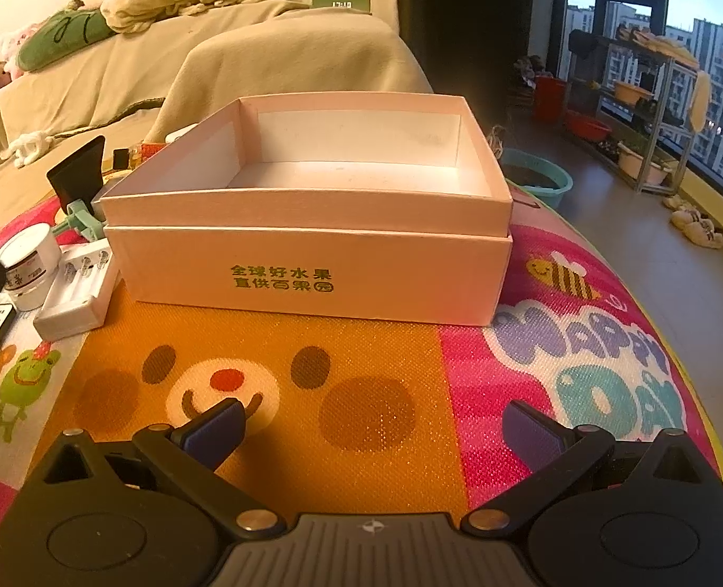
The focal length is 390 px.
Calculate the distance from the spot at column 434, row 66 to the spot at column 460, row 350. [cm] around 76.4 centimeters
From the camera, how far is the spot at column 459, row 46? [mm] around 730 millimeters
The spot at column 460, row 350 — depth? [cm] around 17.5 centimeters
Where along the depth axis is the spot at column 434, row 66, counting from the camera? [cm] around 73.1 centimeters
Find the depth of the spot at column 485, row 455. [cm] around 13.4 centimeters
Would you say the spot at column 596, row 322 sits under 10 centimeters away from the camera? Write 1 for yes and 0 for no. 0
